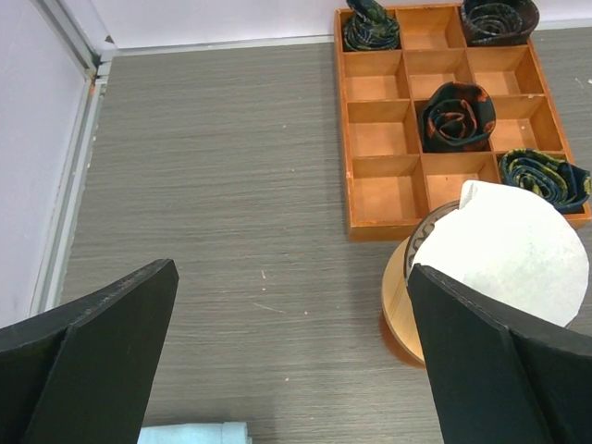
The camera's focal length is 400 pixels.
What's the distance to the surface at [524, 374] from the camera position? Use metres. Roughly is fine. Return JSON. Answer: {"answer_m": 0.07}
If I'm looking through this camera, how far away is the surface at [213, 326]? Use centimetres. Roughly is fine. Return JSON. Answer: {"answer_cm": 45}
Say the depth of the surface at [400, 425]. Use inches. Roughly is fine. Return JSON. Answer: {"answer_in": 16}
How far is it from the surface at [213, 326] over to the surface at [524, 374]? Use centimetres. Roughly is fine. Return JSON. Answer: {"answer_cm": 41}
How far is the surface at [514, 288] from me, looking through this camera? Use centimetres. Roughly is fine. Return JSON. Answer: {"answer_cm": 23}
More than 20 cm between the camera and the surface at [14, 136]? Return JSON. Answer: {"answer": true}
